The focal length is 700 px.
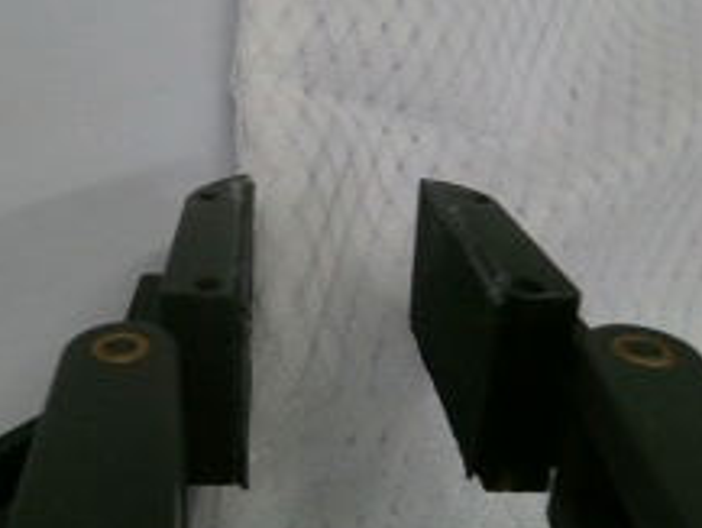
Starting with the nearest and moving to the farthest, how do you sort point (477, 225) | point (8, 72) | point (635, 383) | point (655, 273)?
1. point (635, 383)
2. point (477, 225)
3. point (8, 72)
4. point (655, 273)

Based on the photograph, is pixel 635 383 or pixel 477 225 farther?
pixel 477 225

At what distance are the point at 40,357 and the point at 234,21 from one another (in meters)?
0.073

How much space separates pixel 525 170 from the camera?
157 mm

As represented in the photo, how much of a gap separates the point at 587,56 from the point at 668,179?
35 millimetres

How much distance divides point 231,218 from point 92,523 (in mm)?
47

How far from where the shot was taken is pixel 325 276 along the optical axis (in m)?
0.118

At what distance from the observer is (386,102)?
0.140 m

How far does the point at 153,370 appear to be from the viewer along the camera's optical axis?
0.066 m

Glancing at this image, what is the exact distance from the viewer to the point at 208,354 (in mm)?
75

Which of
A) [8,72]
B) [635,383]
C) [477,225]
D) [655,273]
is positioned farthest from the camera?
[655,273]

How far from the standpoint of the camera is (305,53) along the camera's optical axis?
132 mm

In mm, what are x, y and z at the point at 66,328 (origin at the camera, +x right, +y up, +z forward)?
(-46, -10, 109)

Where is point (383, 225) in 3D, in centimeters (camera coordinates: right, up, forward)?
(0.5, 0.7, 12.8)

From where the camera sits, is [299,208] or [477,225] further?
[299,208]

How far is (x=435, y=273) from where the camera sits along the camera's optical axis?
0.325 feet

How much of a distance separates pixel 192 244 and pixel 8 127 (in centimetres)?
5.2

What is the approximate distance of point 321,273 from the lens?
4.64 inches

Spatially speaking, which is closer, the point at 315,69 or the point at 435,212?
the point at 435,212

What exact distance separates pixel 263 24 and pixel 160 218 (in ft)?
0.139

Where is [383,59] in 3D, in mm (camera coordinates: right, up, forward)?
(6, 41, 141)

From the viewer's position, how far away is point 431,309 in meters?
0.100
